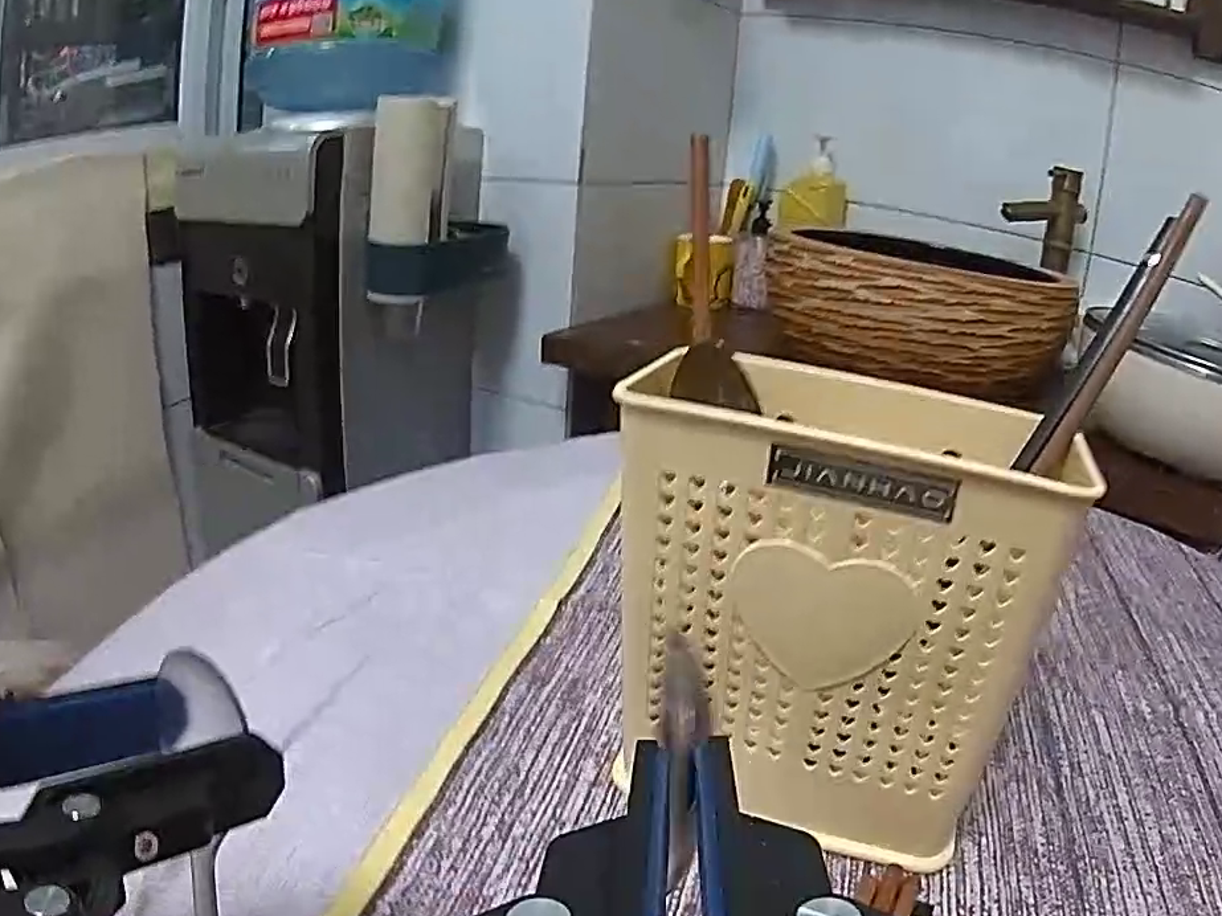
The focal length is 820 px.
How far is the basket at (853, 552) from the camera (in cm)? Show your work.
Real size ≈ 13.3 cm
Opposite edges: (623, 503), (1024, 671)
Apparent size = √((1024 - 623)² + (671 - 503)²) = 435 px
Depth = focal length × real size / apparent size = 820 × 13.3 / 435 = 25.1 cm
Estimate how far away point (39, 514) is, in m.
0.829
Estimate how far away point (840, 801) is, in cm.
27.3
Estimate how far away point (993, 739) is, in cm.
24.7
